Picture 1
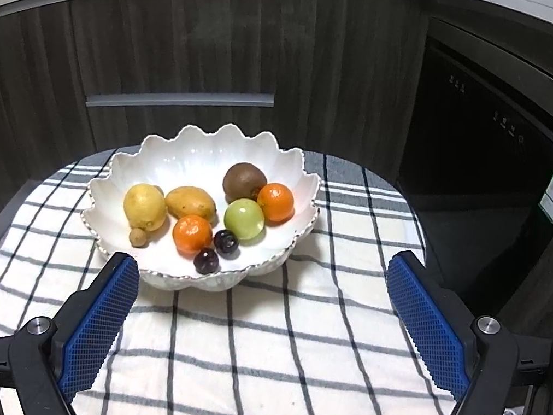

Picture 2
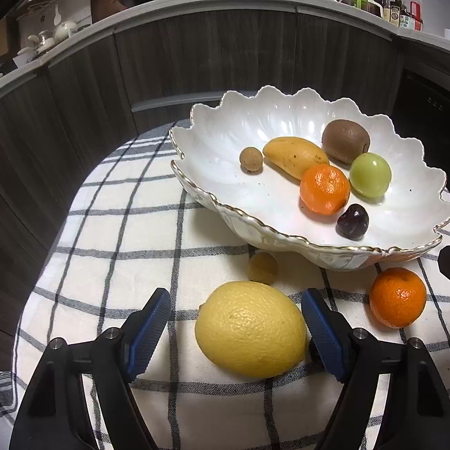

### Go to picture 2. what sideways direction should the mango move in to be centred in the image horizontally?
Left.

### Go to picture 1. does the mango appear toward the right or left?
Left.

